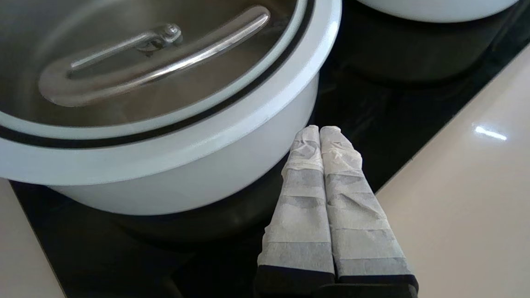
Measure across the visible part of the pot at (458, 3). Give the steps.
True span ≈ 20.6 cm
Opposite edges: (363, 3), (514, 3)
Span in pixels = 514 - 363 = 151 px
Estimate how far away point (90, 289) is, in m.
0.254
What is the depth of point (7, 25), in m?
0.296
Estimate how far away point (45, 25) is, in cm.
33.3
